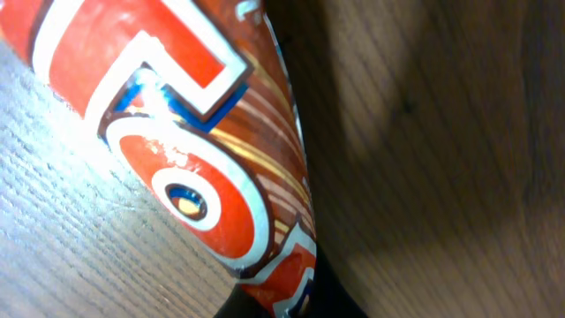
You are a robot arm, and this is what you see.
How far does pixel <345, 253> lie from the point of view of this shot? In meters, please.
0.099 m
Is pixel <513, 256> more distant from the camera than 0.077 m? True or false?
true
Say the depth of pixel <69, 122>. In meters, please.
0.076 m
